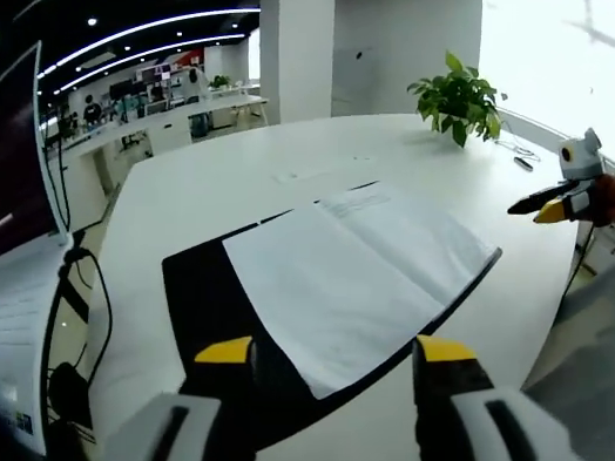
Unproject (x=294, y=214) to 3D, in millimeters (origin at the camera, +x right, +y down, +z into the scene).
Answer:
(-24, -29, 442)

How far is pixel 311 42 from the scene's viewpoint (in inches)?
89.71

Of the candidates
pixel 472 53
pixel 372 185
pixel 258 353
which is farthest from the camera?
pixel 472 53

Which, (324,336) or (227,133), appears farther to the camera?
(227,133)

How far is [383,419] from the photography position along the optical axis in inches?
6.82

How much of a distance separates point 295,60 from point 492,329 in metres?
2.982

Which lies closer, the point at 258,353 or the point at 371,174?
the point at 258,353

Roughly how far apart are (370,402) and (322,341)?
85mm

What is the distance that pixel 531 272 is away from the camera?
11.26 inches

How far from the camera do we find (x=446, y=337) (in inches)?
9.24

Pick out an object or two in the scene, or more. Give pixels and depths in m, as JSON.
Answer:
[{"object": "folder", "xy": [209, 298], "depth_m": 0.304}, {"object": "potted plant", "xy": [459, 96], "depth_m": 0.693}]

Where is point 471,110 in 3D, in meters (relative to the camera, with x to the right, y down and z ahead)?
(0.543, -0.411, 0.630)

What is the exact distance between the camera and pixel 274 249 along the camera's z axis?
1.224 ft

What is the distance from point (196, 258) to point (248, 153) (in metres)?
0.493

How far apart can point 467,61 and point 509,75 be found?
0.469 meters

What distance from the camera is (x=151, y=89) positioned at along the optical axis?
3.344 m

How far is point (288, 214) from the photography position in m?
0.444

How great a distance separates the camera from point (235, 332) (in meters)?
0.263
